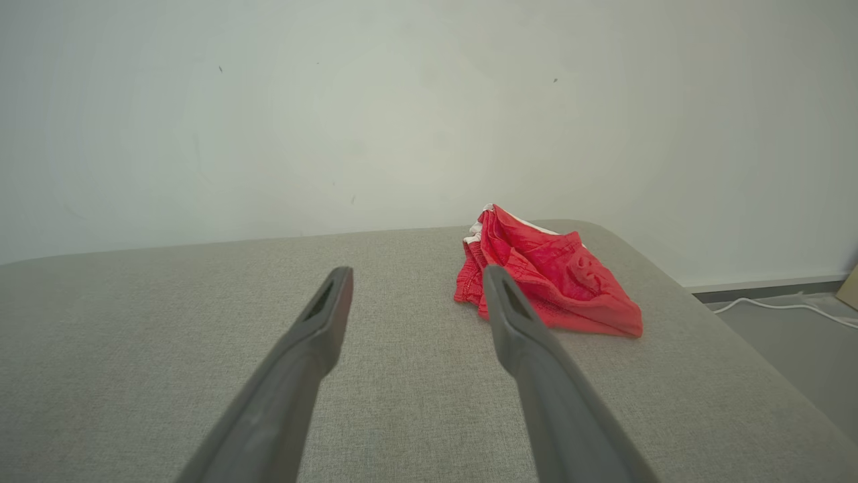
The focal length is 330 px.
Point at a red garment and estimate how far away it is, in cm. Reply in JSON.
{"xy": [579, 299], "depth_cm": 29.5}
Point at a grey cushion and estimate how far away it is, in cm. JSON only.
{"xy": [141, 329], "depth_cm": 30.9}
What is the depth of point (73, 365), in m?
0.274
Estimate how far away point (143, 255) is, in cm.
45.3
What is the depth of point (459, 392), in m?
0.252
